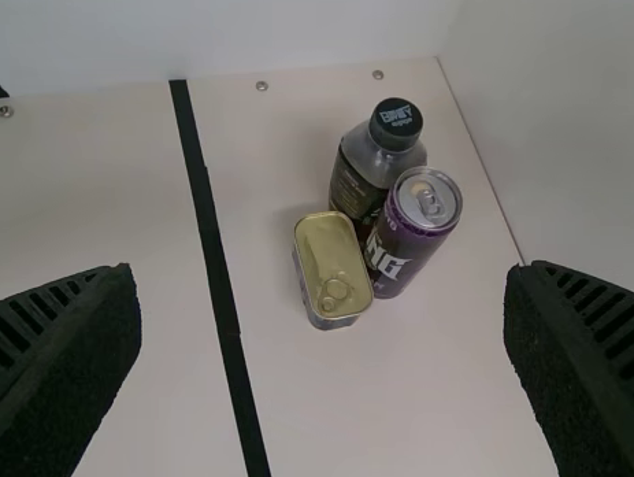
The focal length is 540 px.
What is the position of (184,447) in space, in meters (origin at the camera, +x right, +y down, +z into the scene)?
(-0.107, 0.170, 0.444)

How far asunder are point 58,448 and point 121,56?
54.1cm

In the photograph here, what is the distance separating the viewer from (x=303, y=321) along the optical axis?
502mm

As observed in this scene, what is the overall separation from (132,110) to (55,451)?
0.546m

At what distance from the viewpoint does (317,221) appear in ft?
1.621

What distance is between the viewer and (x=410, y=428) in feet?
1.545

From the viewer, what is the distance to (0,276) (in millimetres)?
488

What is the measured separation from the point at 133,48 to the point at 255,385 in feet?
1.146

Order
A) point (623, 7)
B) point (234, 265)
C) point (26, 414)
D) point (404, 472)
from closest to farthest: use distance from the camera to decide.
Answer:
point (26, 414) → point (623, 7) → point (404, 472) → point (234, 265)

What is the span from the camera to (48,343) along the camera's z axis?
84 mm

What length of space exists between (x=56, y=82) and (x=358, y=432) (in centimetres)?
45.3

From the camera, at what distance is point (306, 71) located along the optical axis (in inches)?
24.78

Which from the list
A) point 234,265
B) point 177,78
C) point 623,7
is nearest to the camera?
point 623,7

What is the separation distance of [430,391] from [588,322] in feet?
1.388

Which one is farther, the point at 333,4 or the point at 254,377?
the point at 333,4

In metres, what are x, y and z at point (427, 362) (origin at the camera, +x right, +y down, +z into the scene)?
(0.105, 0.117, 0.499)

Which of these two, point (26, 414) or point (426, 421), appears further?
point (426, 421)

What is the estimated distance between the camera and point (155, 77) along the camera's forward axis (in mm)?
591

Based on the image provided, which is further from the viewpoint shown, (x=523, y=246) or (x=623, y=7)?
(x=523, y=246)

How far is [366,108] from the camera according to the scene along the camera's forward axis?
61.9 centimetres

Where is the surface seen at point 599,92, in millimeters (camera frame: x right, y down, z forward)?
(232, -120, 423)

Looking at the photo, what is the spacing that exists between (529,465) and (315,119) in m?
0.410

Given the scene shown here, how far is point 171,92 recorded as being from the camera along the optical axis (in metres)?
0.594
